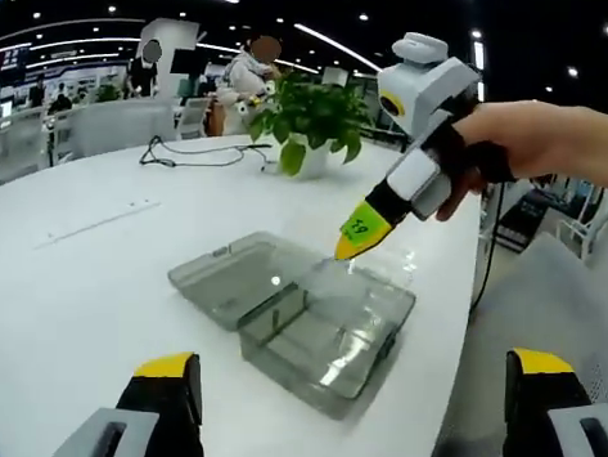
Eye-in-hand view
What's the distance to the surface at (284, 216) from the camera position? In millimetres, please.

522 mm

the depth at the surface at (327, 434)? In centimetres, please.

16.9 cm

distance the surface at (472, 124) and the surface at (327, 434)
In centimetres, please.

25.5 cm

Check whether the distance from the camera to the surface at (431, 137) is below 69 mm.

no

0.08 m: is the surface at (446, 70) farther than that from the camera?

yes

